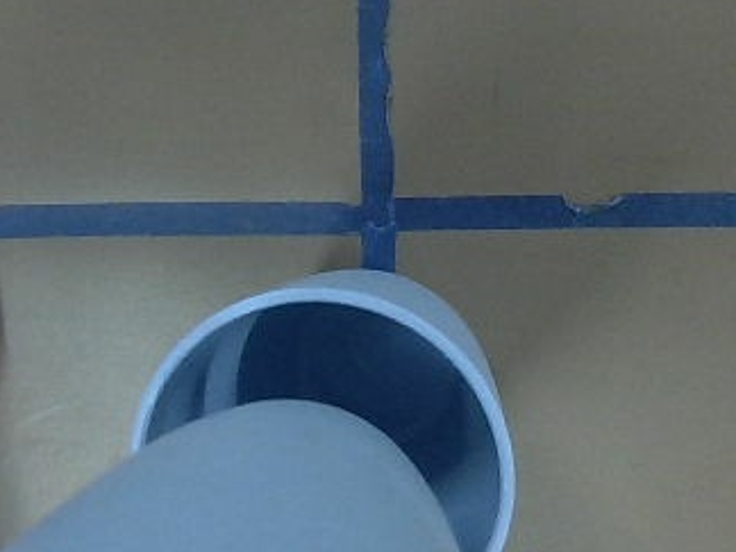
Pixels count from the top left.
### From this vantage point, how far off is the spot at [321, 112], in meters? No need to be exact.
0.31 meters

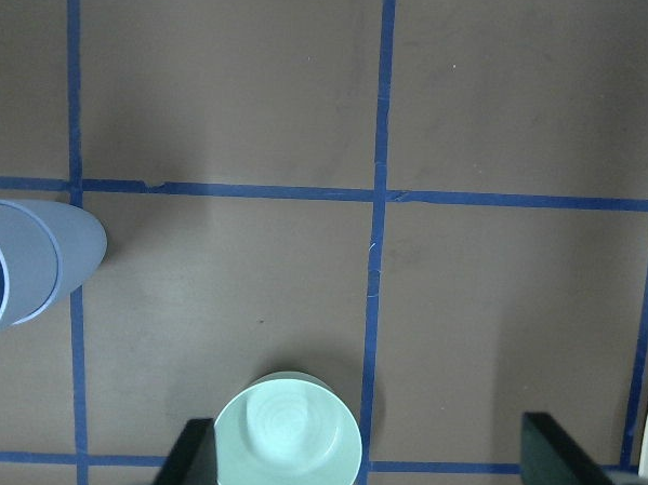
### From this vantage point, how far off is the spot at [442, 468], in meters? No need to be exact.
0.44 meters

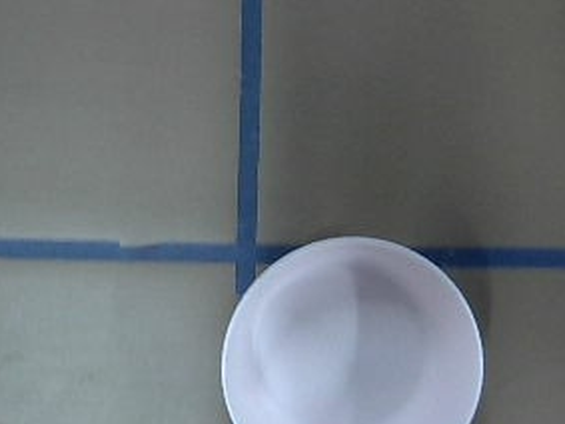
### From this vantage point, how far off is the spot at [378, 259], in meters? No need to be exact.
0.46 meters

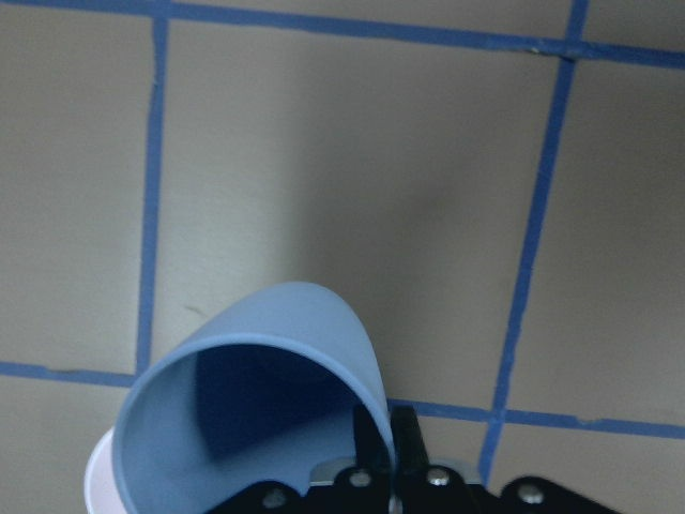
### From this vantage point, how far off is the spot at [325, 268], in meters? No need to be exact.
0.32 meters

